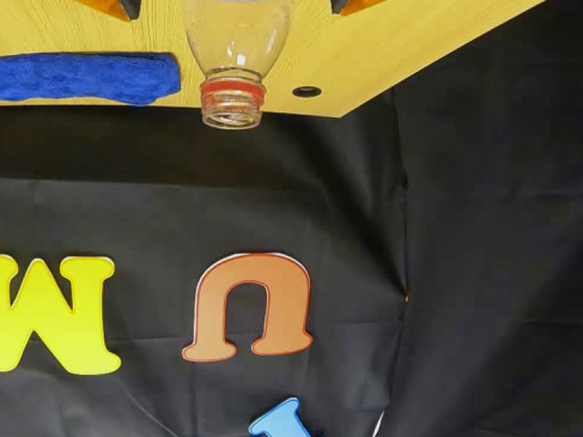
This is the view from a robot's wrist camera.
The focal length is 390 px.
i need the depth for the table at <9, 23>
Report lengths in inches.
roughly 11.6 inches
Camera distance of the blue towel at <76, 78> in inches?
roughly 17.9 inches
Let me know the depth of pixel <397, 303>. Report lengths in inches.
roughly 35.3 inches
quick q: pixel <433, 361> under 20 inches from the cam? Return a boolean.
false
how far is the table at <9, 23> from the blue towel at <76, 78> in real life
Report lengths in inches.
roughly 6.3 inches
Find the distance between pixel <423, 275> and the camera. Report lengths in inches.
roughly 33.2 inches
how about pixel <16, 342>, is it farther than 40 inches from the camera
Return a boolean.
false
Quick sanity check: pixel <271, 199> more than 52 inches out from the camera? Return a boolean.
false
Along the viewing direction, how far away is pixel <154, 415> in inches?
roughly 30.0 inches
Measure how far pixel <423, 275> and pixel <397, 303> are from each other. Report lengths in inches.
roughly 4.2 inches
